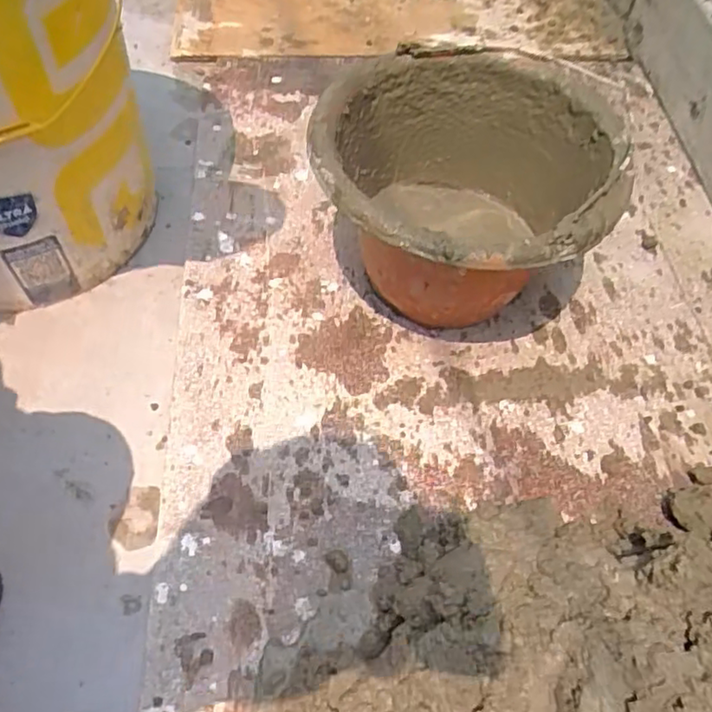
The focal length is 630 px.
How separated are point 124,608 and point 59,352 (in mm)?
246

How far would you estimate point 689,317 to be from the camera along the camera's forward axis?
631mm

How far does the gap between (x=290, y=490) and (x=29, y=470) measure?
21.8 centimetres

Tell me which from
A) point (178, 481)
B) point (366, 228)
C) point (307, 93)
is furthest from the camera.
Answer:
point (307, 93)

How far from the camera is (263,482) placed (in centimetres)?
51.8

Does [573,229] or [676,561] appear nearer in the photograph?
[676,561]

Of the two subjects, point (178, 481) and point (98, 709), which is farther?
point (178, 481)

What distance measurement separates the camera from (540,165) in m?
0.617

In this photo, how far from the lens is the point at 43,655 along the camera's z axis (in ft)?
1.469

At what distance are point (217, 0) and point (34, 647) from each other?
0.834 m

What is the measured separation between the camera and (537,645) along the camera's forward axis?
38.7 cm

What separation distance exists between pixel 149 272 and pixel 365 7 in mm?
561

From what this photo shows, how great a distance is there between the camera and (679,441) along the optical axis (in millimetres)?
554

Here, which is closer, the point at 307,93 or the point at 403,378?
the point at 403,378

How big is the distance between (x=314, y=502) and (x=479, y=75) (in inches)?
16.54

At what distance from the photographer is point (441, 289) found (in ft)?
1.741

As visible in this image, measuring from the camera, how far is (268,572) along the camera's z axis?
47.9cm

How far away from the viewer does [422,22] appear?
0.898 m

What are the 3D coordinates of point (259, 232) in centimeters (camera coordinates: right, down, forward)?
(-10.1, -12.9, 65.8)

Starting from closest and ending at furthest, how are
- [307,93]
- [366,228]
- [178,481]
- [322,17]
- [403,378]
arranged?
[366,228], [178,481], [403,378], [307,93], [322,17]

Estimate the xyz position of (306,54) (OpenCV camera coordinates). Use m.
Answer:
(-0.069, -0.415, 0.869)

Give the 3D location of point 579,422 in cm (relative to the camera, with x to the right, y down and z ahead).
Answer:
(19.8, 5.9, 55.9)

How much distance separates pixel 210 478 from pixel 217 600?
0.096 m
